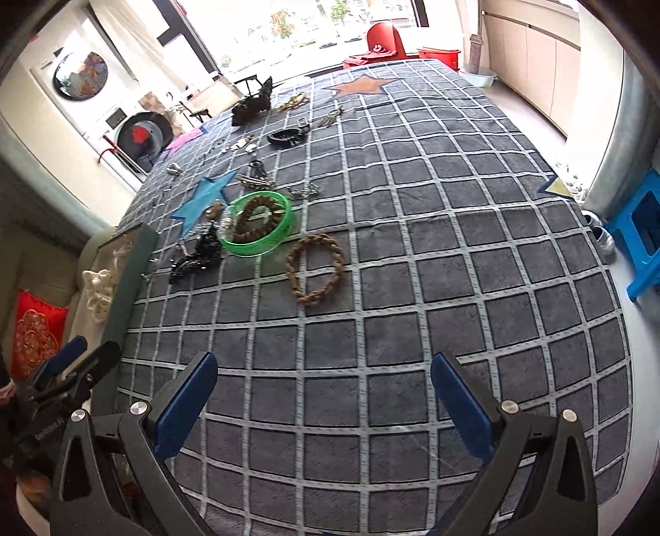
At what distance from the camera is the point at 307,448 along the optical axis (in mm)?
142

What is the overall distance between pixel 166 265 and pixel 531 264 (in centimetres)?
38.5

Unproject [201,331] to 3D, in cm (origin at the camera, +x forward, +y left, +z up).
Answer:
(21.3, 11.2, -4.6)

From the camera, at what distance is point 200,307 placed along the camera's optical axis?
0.746 ft

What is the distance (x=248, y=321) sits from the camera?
0.663 feet

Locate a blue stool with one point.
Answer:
(643,231)

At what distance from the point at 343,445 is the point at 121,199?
1.484 meters

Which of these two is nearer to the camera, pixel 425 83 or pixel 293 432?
pixel 293 432

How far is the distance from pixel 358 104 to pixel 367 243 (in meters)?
0.269

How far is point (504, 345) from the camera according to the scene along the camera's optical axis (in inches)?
5.17

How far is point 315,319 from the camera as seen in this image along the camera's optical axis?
0.603 feet

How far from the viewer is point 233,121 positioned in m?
0.405

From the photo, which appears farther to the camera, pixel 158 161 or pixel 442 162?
pixel 158 161

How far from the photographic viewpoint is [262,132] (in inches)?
14.29

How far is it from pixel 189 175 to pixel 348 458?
474 mm

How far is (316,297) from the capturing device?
18.6 cm

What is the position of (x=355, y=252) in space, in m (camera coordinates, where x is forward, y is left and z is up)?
(0.200, -0.026, 0.024)

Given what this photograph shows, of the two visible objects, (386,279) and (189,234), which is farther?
(189,234)
